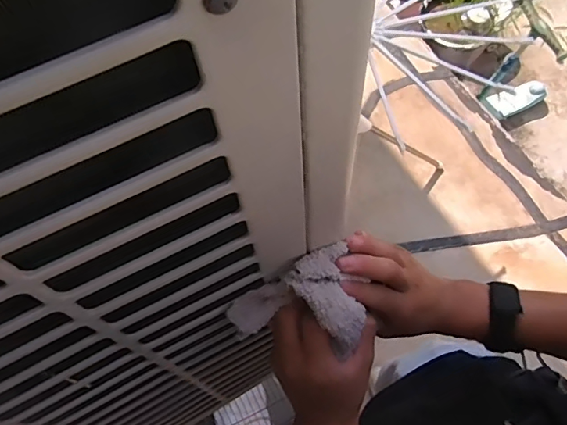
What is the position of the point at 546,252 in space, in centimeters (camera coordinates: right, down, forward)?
(89.0, 13.7, 164.1)

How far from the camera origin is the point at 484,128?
6.226ft

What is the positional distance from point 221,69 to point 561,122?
9.134 feet

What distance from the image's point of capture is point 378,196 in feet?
5.51

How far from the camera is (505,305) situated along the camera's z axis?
42.5 cm

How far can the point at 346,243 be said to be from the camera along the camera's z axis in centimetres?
36.3

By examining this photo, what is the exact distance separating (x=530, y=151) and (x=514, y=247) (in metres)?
1.07

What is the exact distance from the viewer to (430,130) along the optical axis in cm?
187.6

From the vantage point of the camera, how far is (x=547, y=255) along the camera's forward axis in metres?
1.64

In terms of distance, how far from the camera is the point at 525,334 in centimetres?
42.0

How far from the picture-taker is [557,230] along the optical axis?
1.74 meters

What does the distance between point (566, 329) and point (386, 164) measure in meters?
1.33

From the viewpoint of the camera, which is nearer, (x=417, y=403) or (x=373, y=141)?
(x=417, y=403)

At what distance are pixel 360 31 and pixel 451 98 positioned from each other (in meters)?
1.96

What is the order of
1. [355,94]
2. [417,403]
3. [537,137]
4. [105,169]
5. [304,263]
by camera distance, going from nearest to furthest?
[105,169], [355,94], [304,263], [417,403], [537,137]

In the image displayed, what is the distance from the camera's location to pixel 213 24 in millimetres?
140

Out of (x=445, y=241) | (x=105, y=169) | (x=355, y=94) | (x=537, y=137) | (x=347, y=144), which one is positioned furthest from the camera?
(x=537, y=137)

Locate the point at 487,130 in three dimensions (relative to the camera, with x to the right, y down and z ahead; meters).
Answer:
(0.797, -0.322, 1.889)

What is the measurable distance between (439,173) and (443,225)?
8.18 inches

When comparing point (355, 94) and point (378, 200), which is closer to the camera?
point (355, 94)

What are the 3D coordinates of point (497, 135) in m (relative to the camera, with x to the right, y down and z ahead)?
(0.825, -0.297, 1.870)

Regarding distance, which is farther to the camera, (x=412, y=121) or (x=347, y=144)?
(x=412, y=121)

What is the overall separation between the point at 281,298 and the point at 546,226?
65.51 inches
